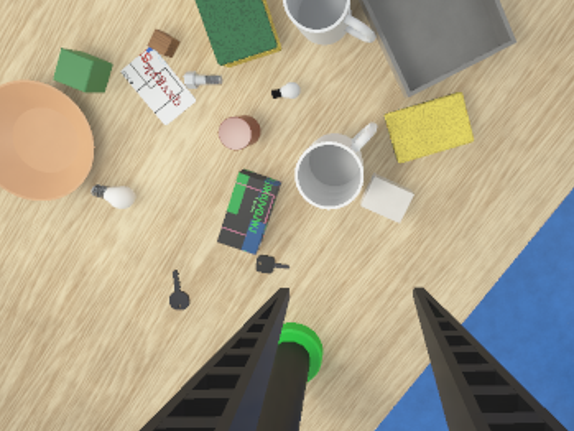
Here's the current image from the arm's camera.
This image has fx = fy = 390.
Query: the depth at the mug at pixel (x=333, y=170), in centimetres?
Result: The camera is 50.8 cm from the mug at pixel (x=333, y=170).
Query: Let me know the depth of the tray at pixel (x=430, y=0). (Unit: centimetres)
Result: The camera is 42.6 cm from the tray at pixel (x=430, y=0).
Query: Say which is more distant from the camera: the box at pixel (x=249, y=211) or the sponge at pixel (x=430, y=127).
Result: the box
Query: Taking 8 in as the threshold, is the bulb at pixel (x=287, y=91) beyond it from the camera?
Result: Yes
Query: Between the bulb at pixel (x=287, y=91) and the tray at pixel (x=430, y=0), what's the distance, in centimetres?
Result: Approximately 20.7 cm.
